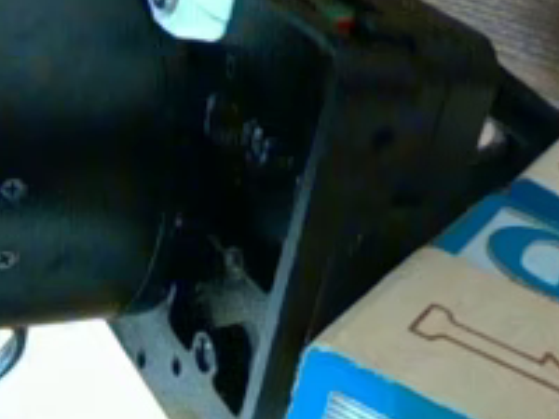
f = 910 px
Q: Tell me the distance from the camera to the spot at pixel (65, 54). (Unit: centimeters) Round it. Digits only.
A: 12
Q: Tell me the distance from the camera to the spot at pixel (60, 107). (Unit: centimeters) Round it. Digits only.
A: 12
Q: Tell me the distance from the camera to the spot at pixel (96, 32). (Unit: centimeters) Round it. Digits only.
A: 12
